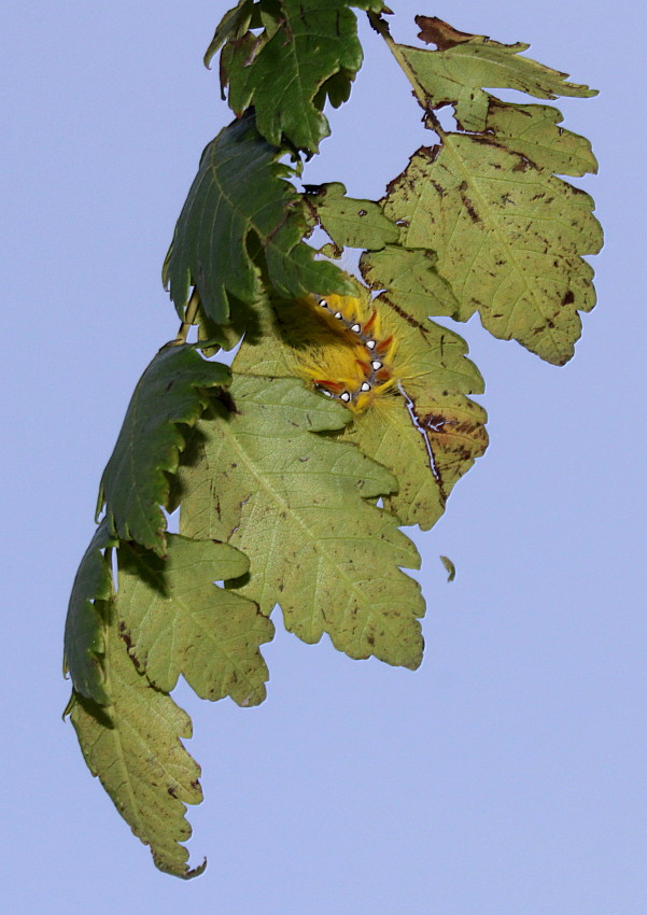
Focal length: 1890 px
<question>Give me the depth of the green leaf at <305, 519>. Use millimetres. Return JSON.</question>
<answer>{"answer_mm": 408}</answer>
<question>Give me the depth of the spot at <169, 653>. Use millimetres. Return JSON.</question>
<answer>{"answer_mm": 408}</answer>
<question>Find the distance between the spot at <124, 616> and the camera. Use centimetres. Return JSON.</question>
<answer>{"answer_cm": 41.1}</answer>
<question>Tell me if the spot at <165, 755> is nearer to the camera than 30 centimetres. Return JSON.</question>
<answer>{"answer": false}</answer>
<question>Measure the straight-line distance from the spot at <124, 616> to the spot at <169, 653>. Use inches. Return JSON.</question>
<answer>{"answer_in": 0.5}</answer>
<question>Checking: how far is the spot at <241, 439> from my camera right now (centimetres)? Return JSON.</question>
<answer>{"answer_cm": 40.9}</answer>
